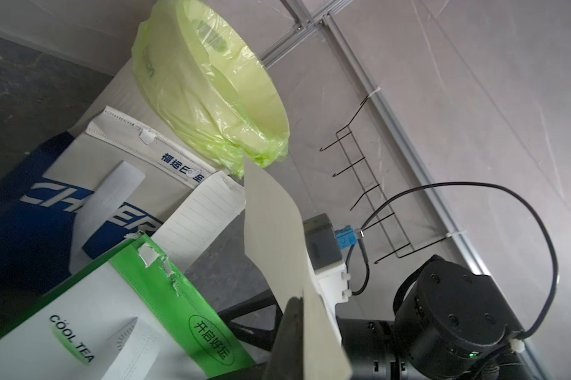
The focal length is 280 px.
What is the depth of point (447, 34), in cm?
70.6
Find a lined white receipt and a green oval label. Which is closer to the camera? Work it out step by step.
Lined white receipt: at (212, 206), depth ≈ 33.9 cm
Green oval label: at (206, 333), depth ≈ 23.0 cm
Compare the depths: 23.0 < 33.9
Answer: green oval label
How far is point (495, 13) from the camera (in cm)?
66.8
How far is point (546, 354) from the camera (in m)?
0.579
